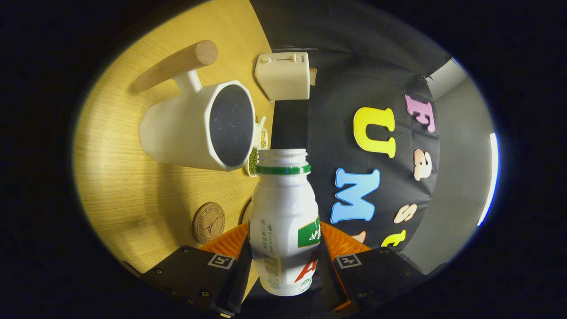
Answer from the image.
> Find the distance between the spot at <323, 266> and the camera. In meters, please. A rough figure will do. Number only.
0.08
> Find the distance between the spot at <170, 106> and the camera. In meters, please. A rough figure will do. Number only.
0.07
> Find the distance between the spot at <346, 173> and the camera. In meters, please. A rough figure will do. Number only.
0.73
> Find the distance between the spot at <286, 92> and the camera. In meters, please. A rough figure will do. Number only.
0.45
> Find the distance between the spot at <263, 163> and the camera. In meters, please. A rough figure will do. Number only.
0.10
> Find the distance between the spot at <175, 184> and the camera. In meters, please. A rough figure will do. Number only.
0.13
